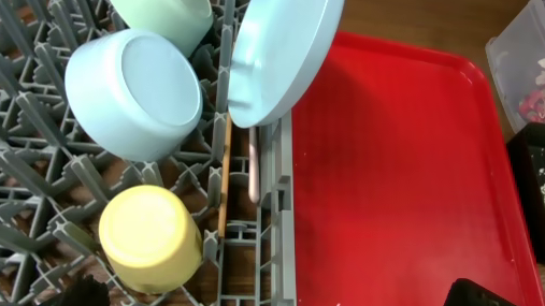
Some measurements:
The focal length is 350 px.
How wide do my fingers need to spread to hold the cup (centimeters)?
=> 5.8 cm
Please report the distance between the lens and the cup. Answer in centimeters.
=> 22.6 cm
